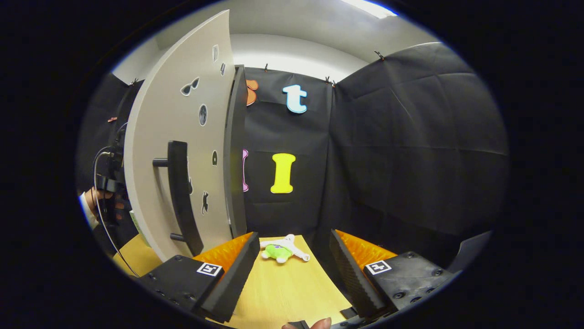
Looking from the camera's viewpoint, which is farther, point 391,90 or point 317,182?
point 317,182

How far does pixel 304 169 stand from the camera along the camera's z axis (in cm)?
106.4

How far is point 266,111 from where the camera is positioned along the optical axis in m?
0.92

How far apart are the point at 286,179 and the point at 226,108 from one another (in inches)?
28.18

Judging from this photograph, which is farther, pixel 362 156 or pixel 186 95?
pixel 362 156

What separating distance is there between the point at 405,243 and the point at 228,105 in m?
0.96

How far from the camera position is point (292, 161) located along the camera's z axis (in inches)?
40.36

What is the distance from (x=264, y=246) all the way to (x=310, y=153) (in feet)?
2.52

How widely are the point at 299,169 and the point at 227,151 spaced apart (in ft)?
2.26

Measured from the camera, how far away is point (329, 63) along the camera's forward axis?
111.9 centimetres

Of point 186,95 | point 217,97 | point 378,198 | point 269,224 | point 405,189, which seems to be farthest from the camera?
point 269,224

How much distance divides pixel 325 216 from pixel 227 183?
34.85 inches

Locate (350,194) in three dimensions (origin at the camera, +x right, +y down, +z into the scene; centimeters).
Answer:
(36.7, 19.1, 87.4)

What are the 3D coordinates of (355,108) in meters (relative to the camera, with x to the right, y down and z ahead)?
(0.421, -0.451, 0.853)

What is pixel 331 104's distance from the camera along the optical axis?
3.606 ft

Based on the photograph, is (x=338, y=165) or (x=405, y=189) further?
(x=338, y=165)

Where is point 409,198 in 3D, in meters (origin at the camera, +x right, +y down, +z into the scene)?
(0.514, 0.150, 0.487)

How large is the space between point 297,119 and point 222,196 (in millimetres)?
831

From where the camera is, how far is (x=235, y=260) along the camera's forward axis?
8.5 cm

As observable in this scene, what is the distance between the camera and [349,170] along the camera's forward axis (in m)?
0.90

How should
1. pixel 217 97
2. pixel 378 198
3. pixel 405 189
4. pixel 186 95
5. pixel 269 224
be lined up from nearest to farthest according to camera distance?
pixel 186 95 < pixel 217 97 < pixel 405 189 < pixel 378 198 < pixel 269 224

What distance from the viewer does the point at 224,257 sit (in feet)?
0.28

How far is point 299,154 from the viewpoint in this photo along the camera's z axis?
3.403 ft
